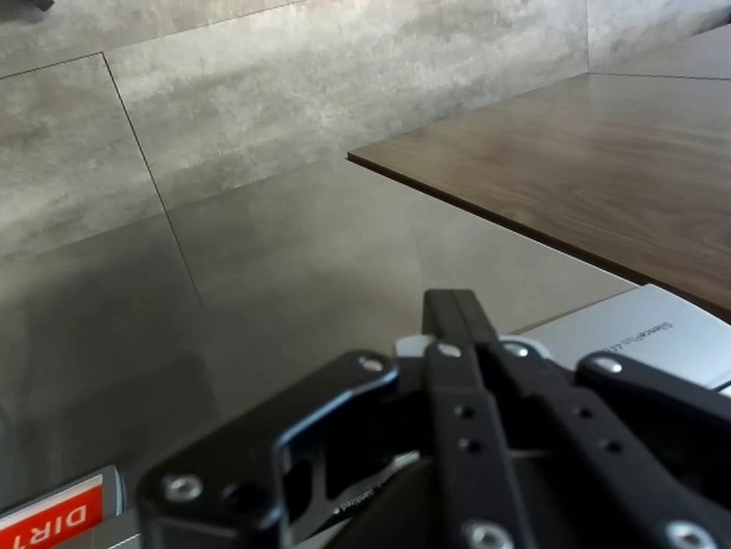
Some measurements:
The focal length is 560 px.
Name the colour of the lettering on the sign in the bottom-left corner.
The lettering is white.

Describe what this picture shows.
A black robotic gripper is seen close up above a grey tiled floor, with a brown wood-grain panel, a silver surface with printed lettering and part of a red sign nearby.

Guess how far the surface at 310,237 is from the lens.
24.0 in

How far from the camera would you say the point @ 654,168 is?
22.8 in

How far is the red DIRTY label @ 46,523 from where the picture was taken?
11.1 in

